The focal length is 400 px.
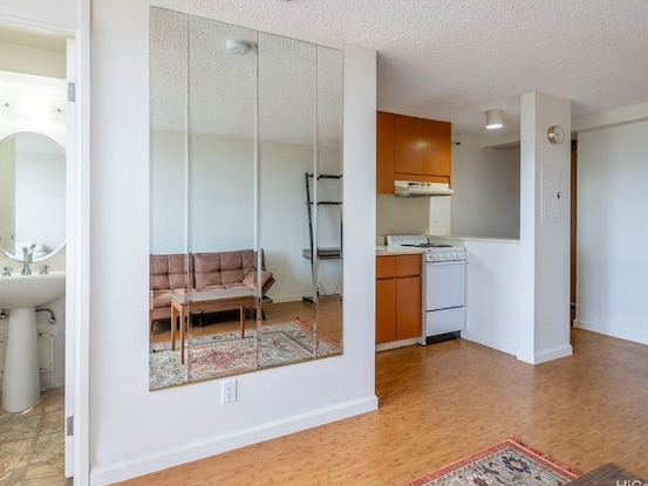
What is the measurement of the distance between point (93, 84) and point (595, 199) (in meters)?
4.76

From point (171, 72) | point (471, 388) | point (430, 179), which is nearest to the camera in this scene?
point (171, 72)

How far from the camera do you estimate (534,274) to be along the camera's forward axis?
3425mm

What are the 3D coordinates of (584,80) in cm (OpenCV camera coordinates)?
(206, -129, 308)

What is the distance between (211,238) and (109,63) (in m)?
0.96

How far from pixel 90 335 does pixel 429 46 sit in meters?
2.51

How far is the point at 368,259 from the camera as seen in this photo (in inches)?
103

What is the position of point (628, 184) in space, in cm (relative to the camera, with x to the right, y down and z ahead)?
(316, -61, 402)

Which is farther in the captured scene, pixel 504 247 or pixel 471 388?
pixel 504 247

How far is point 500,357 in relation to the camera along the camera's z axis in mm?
3594

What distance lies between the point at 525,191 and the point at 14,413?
13.5ft

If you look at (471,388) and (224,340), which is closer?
(224,340)

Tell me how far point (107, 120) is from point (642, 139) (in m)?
4.68

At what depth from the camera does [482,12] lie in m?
2.08

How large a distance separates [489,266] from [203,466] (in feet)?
10.1

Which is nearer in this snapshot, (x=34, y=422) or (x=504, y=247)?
(x=34, y=422)

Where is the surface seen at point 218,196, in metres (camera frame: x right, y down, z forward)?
(-0.59, -0.26, 2.26)

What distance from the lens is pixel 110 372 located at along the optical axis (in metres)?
1.94

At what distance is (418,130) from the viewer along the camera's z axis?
423 cm

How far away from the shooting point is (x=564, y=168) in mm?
3613

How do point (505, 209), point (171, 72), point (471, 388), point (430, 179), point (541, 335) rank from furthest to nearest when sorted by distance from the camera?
point (505, 209) > point (430, 179) > point (541, 335) > point (471, 388) > point (171, 72)

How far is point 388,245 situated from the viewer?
4446 mm

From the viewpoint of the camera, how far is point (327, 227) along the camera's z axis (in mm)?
2532
